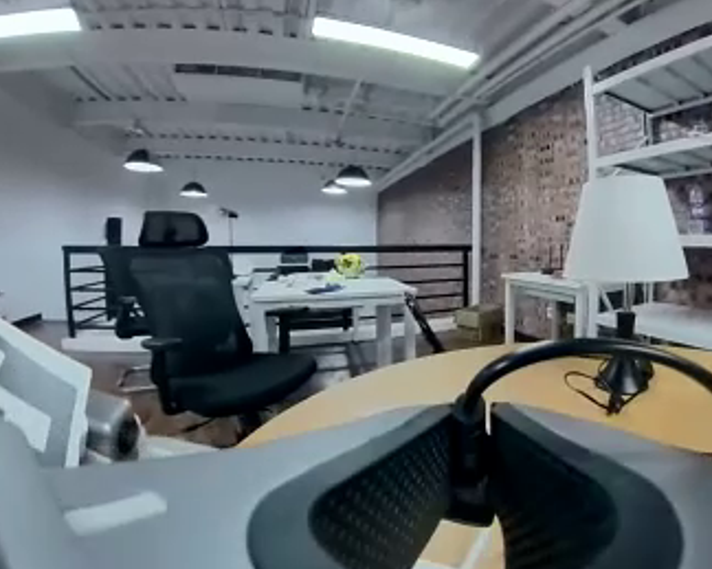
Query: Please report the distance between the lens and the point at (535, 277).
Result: I'd estimate 185.0 cm.
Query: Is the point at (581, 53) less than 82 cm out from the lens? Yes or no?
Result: No
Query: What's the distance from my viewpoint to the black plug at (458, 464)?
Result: Around 10.0 cm.
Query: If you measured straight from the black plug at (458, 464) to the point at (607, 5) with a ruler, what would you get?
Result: Just about 224.0 cm.
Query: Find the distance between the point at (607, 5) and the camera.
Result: 105.5 cm.
